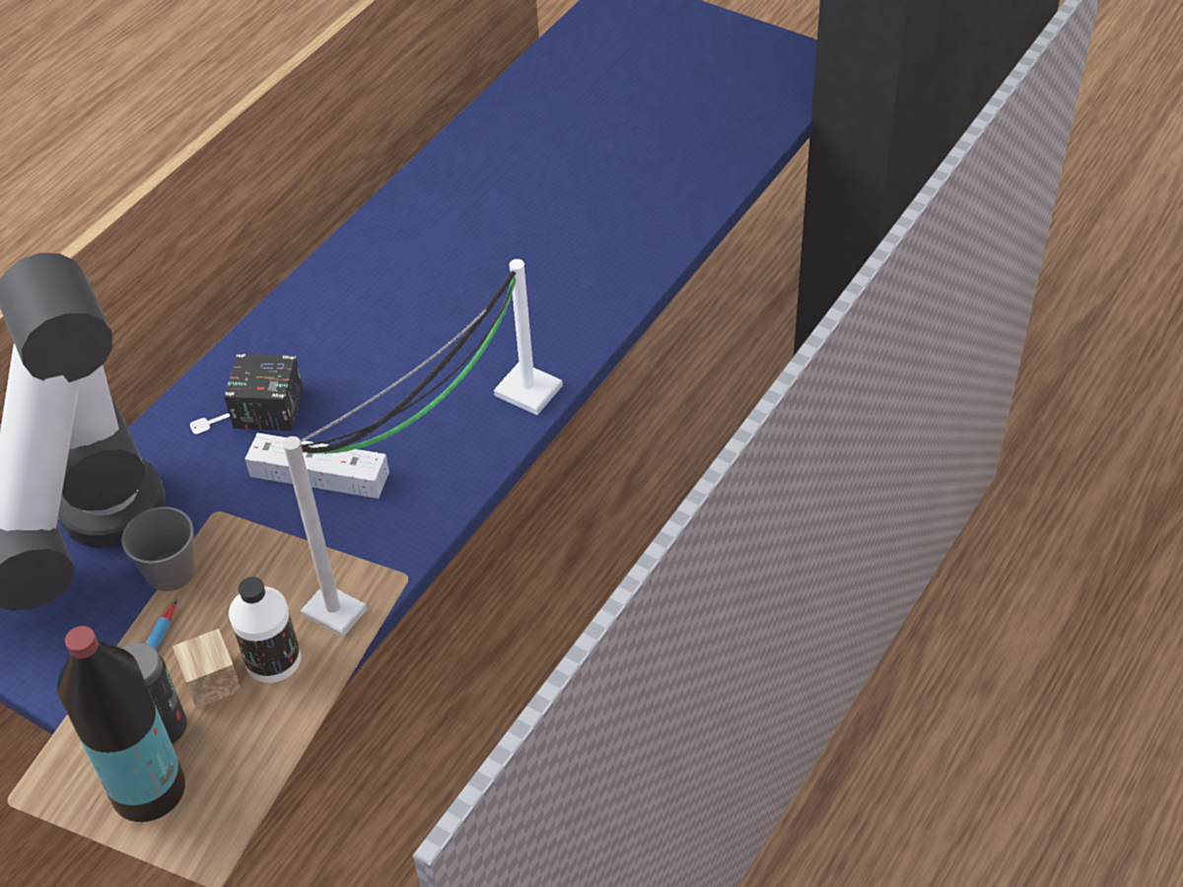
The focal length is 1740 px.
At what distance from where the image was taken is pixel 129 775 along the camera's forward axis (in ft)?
6.37

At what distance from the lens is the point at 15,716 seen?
276.5cm

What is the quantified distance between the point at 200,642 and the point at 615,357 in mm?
730

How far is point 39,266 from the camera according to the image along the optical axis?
205.1 centimetres

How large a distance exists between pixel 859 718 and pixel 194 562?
135.1 centimetres

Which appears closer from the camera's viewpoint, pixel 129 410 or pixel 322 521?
pixel 322 521

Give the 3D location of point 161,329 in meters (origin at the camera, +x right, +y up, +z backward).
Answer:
(-0.664, 0.176, -2.692)

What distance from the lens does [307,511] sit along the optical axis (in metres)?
2.03

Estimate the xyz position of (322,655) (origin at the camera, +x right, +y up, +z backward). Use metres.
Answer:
(-0.333, -0.263, -2.162)

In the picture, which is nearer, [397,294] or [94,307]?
[94,307]

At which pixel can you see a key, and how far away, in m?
[204, 424], 2.418 m

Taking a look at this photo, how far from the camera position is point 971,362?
2.85 metres

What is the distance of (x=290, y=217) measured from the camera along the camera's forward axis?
2868 millimetres

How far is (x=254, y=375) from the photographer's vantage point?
7.835 ft

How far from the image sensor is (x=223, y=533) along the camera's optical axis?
229.4 cm

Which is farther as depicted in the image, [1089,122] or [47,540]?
[1089,122]

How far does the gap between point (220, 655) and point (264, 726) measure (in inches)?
3.96

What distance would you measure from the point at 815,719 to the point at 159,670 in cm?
127.6
